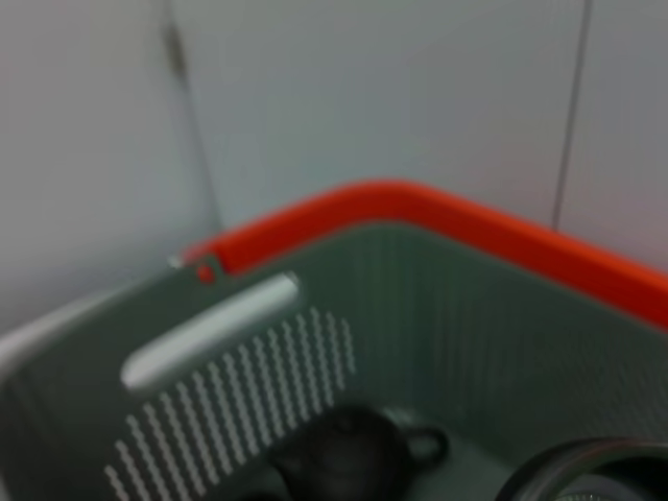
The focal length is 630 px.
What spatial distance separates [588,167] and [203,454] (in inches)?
11.12

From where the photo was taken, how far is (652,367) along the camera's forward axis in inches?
12.08

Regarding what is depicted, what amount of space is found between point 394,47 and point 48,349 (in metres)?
0.29

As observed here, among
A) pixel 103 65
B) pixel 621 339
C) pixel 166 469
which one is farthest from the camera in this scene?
pixel 103 65

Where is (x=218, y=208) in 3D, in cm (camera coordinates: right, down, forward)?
(-14.3, -5.4, 74.3)

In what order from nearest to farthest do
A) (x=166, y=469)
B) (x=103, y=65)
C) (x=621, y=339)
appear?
1. (x=621, y=339)
2. (x=166, y=469)
3. (x=103, y=65)

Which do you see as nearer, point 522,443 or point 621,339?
point 621,339

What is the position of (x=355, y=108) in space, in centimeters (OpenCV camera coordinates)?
(1.2, -11.3, 49.1)

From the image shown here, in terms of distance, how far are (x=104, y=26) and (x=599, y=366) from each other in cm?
52.6

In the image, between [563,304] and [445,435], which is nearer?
[563,304]

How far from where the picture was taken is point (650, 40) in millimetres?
303

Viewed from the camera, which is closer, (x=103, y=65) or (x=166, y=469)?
(x=166, y=469)

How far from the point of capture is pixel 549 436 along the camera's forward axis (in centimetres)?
38.1

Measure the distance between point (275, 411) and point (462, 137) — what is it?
8.59 inches

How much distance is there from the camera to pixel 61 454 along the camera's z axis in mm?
307

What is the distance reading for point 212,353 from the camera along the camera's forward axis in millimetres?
365

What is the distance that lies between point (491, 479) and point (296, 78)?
34.5cm

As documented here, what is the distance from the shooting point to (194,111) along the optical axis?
2.228ft

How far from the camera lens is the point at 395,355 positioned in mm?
444

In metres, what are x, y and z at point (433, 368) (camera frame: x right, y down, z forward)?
(0.064, 0.079, 0.436)

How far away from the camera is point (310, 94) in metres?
0.53

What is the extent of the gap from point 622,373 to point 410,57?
0.777 ft

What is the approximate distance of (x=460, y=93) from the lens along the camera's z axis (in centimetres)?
40.5
